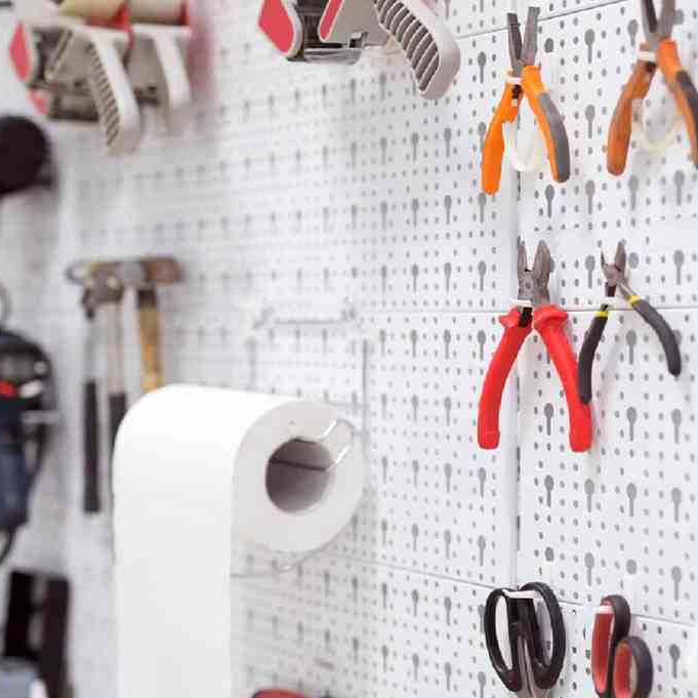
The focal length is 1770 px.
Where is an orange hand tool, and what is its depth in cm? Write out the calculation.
Position in the image: (536, 99)
Edges: (496, 192), (531, 7)
Apparent span = sqrt((531 - 496)^2 + (192 - 7)^2) = 188 px
True span: about 15.7 cm
Distance from the camera = focal length * true span / apparent span = 1770 * 15.7 / 188 = 147.8 cm
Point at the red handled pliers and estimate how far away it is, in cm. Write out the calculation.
Position in the image: (512, 345)
Edges: (494, 448), (538, 245)
Apparent span = sqrt((538 - 494)^2 + (448 - 245)^2) = 208 px
True span: about 17.5 cm
Distance from the camera = focal length * true span / apparent span = 1770 * 17.5 / 208 = 148.9 cm
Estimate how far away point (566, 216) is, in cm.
149.7
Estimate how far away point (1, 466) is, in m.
2.055
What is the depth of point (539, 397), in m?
1.528
